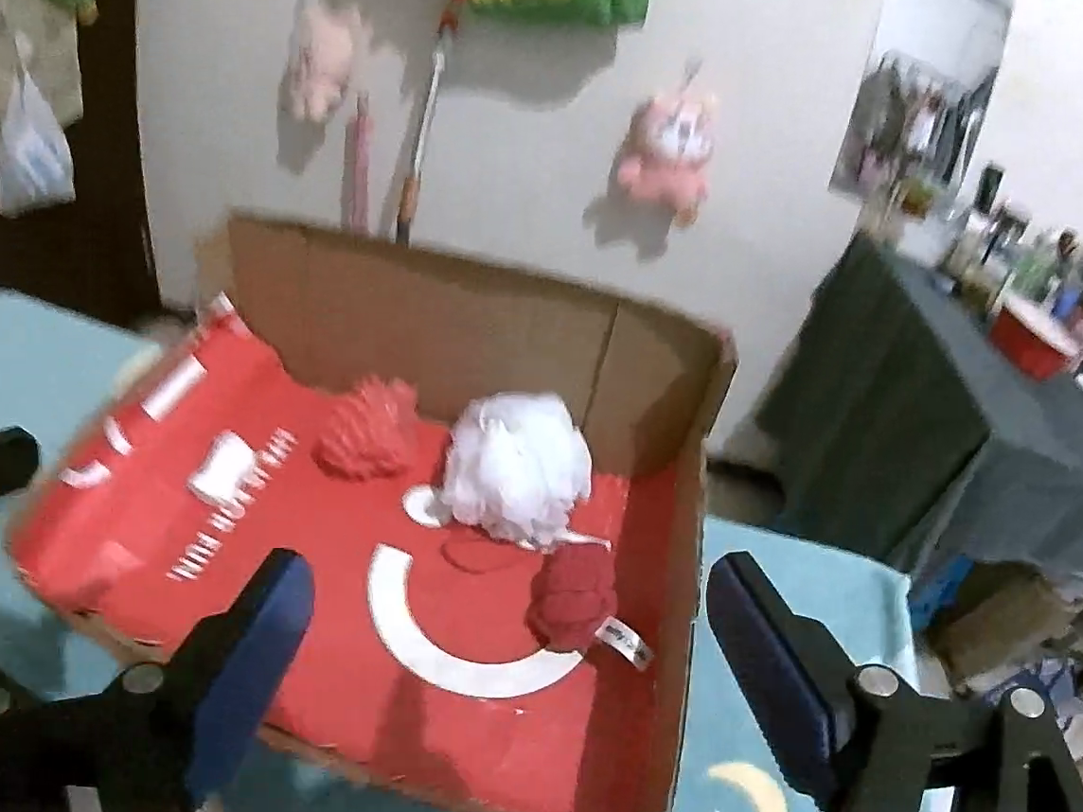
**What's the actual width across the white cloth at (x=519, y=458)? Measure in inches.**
3.4 in.

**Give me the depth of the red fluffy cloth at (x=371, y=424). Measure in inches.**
14.0 in.

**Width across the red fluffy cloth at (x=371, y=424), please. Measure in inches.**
2.4 in.

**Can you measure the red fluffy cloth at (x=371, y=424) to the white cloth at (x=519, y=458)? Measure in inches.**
3.7 in.

